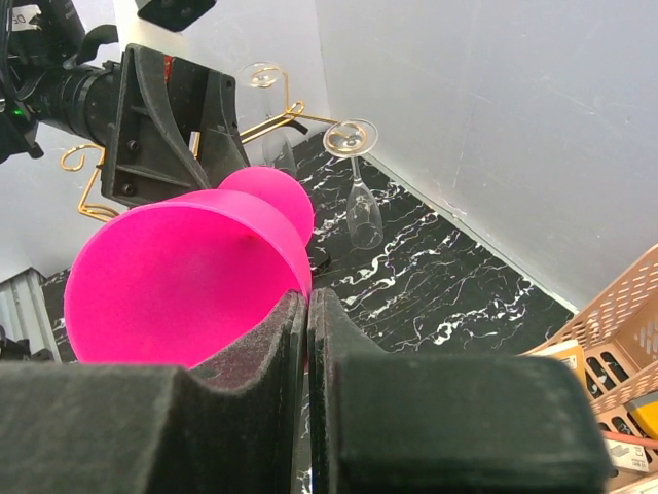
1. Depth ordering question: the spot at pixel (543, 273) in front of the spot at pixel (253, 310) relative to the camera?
no
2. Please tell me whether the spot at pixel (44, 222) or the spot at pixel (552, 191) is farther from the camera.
the spot at pixel (44, 222)
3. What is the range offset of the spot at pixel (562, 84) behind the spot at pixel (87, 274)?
36.7 cm
